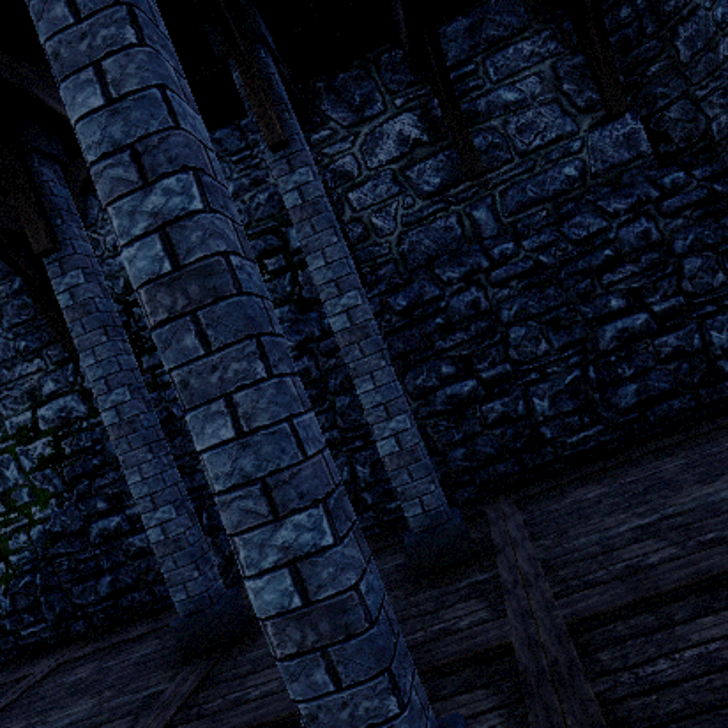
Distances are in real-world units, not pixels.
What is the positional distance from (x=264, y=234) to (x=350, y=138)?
1748 millimetres

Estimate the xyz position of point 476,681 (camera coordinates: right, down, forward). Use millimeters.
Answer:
(645, 1809, 3133)

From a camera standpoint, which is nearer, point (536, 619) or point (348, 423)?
point (536, 619)

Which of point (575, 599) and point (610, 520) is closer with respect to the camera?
point (575, 599)

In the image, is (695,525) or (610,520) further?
(610,520)

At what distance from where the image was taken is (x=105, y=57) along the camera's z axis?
2.02m

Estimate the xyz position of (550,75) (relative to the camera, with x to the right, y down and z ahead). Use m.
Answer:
(2.42, -3.72, 7.29)

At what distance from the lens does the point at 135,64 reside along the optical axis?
2.00m

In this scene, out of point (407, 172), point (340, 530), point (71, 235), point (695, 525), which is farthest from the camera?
point (407, 172)

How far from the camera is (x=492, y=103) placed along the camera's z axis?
741cm

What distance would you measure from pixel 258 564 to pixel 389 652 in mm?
552

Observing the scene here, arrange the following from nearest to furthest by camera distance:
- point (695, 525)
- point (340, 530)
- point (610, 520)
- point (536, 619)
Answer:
1. point (340, 530)
2. point (536, 619)
3. point (695, 525)
4. point (610, 520)

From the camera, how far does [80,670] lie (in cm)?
661

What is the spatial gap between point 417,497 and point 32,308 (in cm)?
670

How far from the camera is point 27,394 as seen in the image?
8.65 meters

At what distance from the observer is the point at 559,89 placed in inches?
286

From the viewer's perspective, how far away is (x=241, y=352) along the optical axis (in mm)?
1952

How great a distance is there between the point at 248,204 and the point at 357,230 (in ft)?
5.35

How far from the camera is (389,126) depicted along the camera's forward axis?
7.64 metres

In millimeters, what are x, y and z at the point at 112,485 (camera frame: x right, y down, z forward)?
(-3632, 1769, 8373)

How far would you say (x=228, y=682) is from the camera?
14.8 feet

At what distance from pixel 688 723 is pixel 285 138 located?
196 inches

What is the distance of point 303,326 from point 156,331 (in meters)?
5.79
